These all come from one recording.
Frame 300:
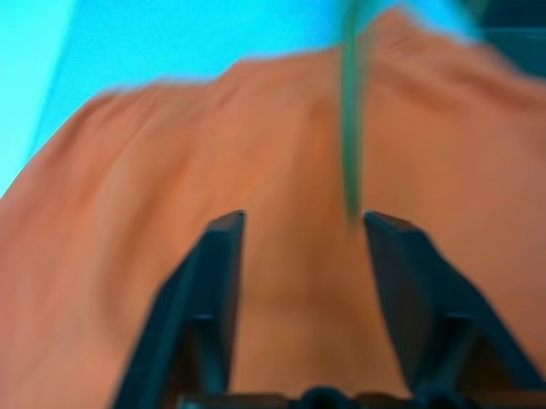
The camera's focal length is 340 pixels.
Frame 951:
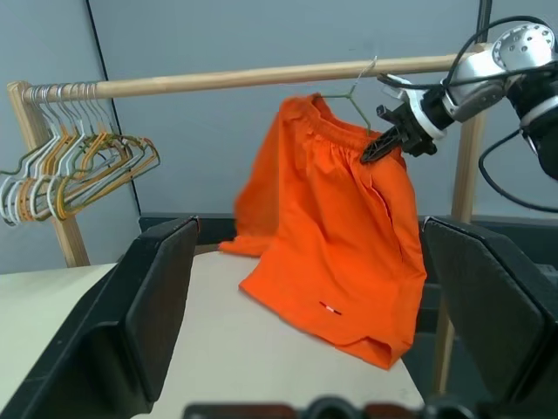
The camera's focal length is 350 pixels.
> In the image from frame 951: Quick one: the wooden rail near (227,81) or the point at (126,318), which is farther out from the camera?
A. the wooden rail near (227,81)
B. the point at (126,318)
A
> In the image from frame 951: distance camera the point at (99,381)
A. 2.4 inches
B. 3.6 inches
A
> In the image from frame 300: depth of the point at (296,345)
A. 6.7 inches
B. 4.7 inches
A
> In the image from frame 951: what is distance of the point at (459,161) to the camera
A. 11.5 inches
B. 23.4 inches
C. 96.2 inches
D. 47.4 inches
B
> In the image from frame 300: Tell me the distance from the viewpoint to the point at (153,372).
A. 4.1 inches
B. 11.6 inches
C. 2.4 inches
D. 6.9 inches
C
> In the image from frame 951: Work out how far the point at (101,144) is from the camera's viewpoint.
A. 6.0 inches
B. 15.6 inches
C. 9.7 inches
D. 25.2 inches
D
